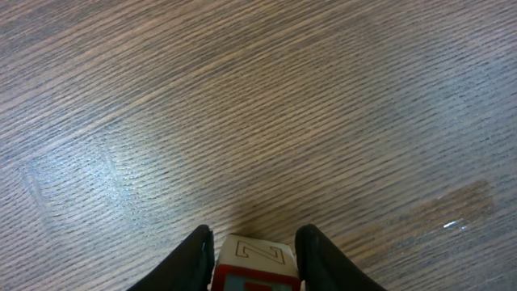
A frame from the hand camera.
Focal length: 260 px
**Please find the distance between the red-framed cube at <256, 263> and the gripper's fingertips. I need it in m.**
Approximately 0.012 m.

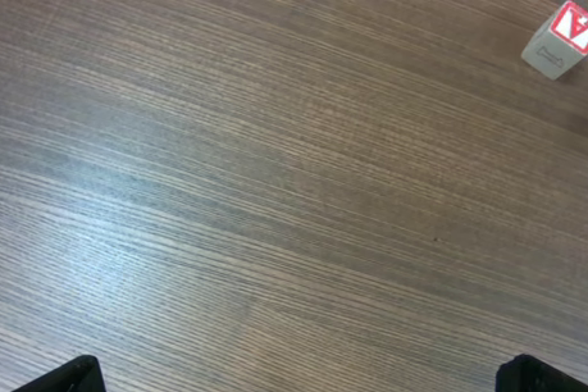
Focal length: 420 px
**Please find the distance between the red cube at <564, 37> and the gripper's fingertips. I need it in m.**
Approximately 0.286 m.

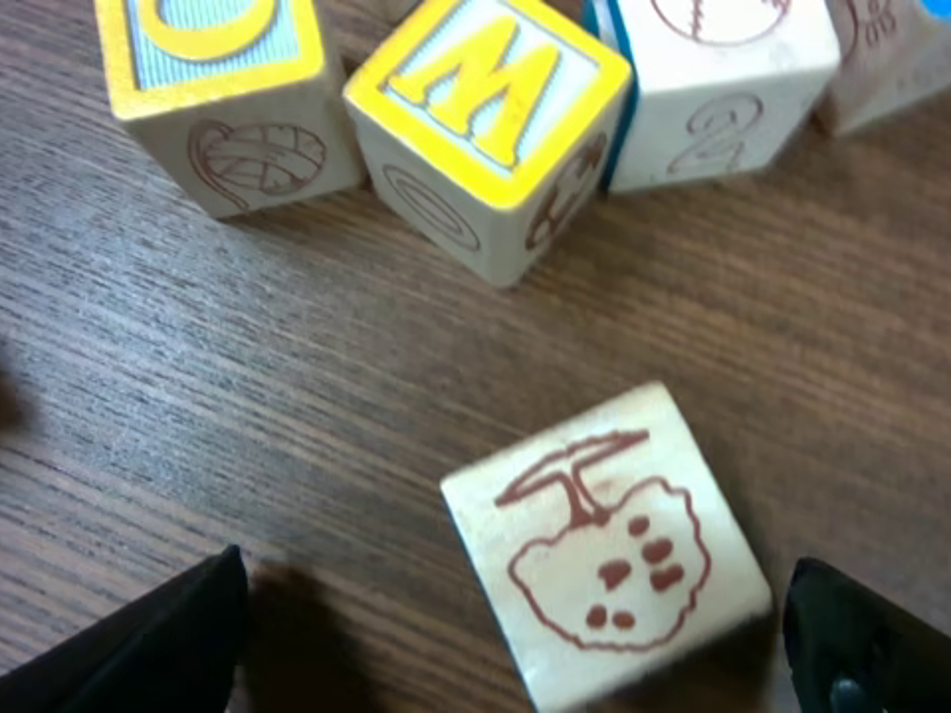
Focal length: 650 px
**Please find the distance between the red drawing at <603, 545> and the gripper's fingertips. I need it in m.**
Approximately 0.026 m.

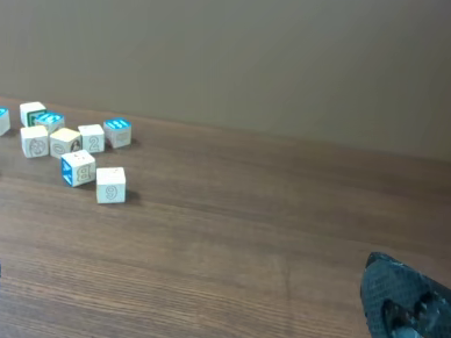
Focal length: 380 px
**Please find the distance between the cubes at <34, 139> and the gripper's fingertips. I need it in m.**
Approximately 0.430 m.

